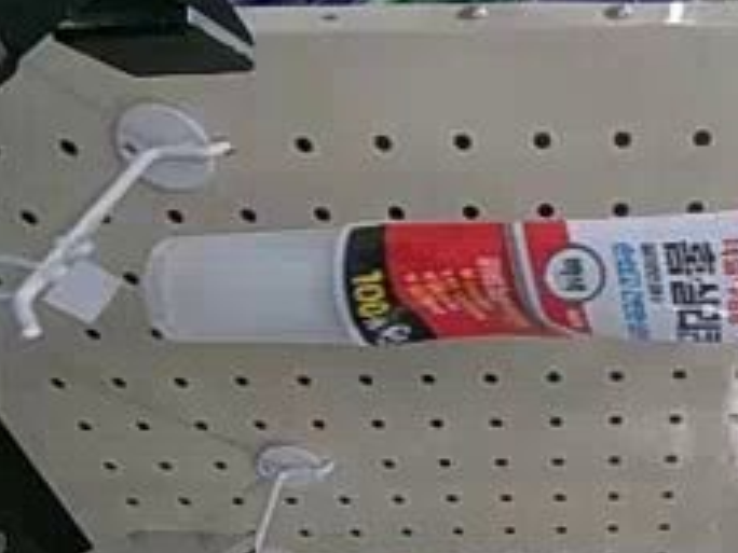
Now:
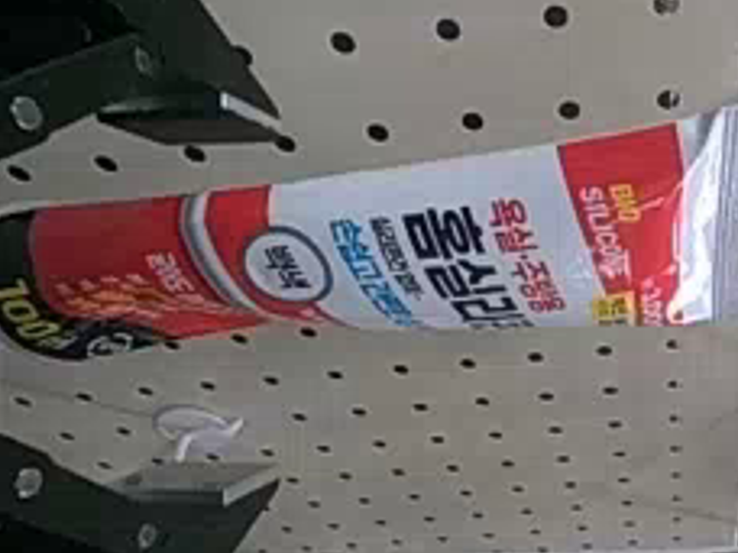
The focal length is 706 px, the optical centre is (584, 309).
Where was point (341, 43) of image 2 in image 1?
[541, 140]
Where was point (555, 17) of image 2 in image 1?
[701, 139]
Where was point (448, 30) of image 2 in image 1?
[621, 139]
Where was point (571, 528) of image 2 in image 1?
out of view
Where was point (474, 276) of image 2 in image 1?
[702, 290]
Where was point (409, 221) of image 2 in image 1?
[667, 247]
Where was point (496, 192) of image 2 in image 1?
[727, 233]
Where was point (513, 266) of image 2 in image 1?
[729, 285]
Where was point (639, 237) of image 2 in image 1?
out of view
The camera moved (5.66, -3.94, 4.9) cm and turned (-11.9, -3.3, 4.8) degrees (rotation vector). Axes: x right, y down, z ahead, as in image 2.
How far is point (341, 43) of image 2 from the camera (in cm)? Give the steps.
In image 1: (541, 140)
Lens distortion: small
With the camera's turn undone = (541, 140) rotated by (11.9, 3.3, -4.8) degrees = (559, -22)
Parallax in x = 559 - 341 = 218 px
Pixels from centre = 559 - 584 = -25 px
Depth = (focal length × move right - pixels from centre × move ahead) / parallax = (706 × 5.66 - (-25) × 4.9) / 218 = (3995.96 - (-122.5)) / 218 = 4118.46 / 218 = 18.9 cm
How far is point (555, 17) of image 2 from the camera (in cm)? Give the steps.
In image 1: (701, 139)
Lens distortion: small
With the camera's turn undone = (701, 139) rotated by (11.9, 3.3, -4.8) degrees = (732, -42)
Parallax in x = 732 - 555 = 177 px
Pixels from centre = 732 - 584 = 148 px
Depth = (focal length × move right - pixels from centre × move ahead) / parallax = (706 × 5.66 - 148 × 4.9) / 177 = (3995.96 - 725.2) / 177 = 3270.76 / 177 = 18.5 cm
